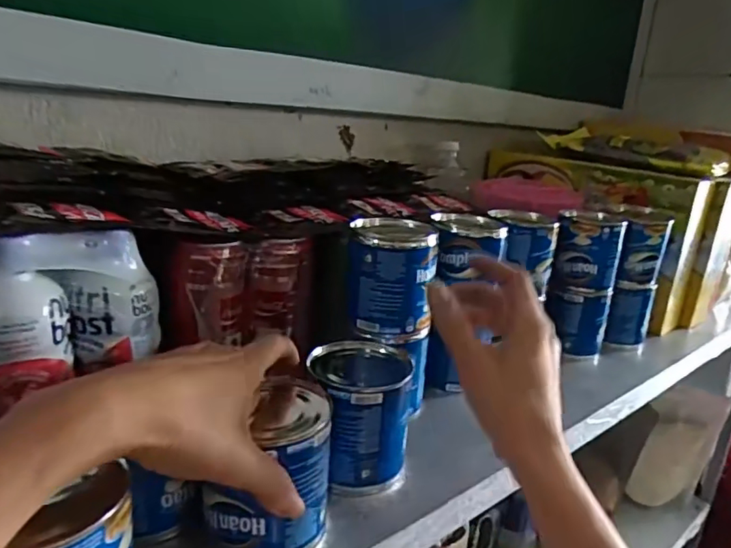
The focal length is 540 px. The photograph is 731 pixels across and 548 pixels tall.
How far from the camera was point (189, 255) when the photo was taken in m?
0.394

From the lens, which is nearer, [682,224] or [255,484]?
[255,484]

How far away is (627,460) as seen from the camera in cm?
86.3

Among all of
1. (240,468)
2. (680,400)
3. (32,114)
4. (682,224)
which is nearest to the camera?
(240,468)

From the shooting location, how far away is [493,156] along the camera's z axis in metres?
0.833

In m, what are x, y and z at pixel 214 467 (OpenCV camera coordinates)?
(-0.069, 0.089, 0.251)

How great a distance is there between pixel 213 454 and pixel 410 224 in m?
0.260

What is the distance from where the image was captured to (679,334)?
71.1cm

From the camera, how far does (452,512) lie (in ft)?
1.193

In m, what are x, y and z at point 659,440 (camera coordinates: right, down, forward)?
(0.515, 0.292, 0.912)

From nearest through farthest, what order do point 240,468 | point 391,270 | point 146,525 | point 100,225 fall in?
point 240,468 < point 146,525 < point 100,225 < point 391,270

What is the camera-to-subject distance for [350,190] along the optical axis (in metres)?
0.563

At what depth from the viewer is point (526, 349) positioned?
0.318m

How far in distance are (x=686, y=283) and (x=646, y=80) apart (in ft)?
1.794

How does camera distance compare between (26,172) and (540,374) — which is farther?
(26,172)

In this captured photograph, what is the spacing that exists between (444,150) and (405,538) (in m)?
0.533

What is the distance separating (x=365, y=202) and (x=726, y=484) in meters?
1.102

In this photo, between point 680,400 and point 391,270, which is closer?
point 391,270

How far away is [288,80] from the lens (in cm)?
58.2

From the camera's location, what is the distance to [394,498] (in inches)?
14.38

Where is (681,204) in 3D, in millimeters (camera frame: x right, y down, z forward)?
(390, -86, 642)

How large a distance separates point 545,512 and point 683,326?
55.0cm

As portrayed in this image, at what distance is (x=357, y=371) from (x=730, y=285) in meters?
0.719
